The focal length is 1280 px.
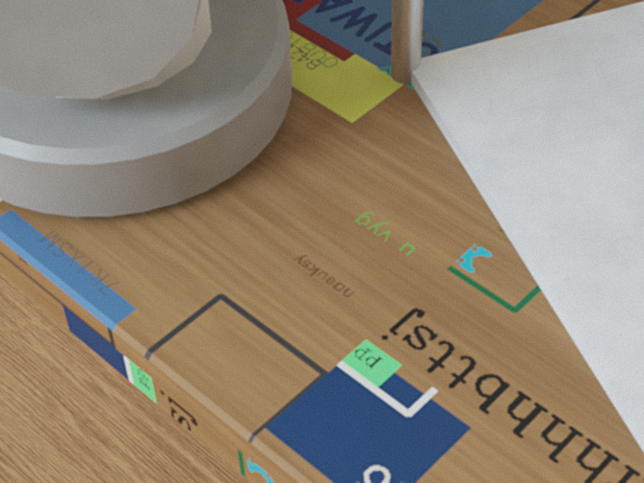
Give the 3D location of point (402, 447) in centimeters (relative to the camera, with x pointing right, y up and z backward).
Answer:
(2.6, -6.6, -40.7)

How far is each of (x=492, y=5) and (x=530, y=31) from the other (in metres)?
0.031

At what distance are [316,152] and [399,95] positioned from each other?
47 mm

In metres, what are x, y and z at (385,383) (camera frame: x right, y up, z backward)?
(0.021, -0.047, -0.424)

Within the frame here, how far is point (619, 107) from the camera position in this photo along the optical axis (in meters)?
0.503

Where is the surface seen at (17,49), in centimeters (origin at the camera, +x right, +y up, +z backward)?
(-10.3, 6.5, -43.3)

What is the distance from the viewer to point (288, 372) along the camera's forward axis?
428mm

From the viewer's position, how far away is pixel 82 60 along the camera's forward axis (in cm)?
43.4

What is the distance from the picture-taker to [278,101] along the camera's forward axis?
1.623 feet

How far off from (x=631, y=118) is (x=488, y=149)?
0.196 feet

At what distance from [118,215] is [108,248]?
14mm

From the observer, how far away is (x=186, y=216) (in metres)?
0.478

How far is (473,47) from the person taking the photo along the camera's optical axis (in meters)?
0.530

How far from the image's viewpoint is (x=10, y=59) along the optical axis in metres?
0.437

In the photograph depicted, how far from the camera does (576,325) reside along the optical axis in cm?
43.0

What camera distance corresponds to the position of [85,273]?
460mm
